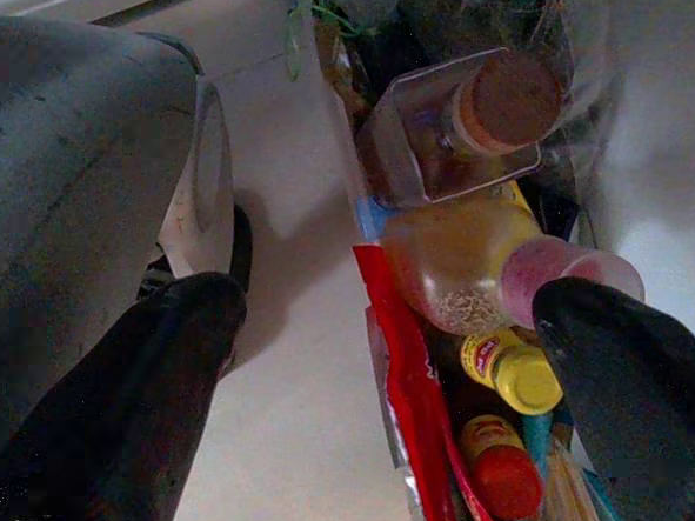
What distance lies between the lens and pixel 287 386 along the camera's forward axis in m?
0.620

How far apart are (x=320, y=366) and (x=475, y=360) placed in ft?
1.192

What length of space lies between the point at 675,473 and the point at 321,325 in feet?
1.848

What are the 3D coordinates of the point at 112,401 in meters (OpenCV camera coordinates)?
(-0.030, 0.018, 0.061)

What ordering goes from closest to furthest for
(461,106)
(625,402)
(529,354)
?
(625,402), (461,106), (529,354)

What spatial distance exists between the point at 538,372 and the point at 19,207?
0.797 feet

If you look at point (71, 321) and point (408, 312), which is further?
point (408, 312)

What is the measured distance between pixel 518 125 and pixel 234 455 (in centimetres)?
58.2

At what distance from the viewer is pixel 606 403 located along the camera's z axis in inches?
3.10

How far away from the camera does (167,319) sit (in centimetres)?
7.3

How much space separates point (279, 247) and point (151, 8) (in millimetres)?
307

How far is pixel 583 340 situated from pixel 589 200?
24.9 centimetres

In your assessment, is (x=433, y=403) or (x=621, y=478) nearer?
(x=621, y=478)

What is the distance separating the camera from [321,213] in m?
0.607

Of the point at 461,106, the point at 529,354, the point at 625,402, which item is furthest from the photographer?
the point at 529,354

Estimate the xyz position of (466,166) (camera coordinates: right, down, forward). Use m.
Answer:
(0.053, -0.042, 0.213)

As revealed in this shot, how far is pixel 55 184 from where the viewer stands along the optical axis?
103 mm

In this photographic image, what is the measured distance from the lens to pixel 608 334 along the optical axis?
0.076 m

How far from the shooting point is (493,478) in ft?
0.827

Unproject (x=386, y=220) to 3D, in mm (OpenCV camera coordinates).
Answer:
(24, -25, 294)

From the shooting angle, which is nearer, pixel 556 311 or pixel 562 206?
pixel 556 311

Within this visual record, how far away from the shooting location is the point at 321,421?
62.6 cm

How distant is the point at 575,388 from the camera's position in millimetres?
88
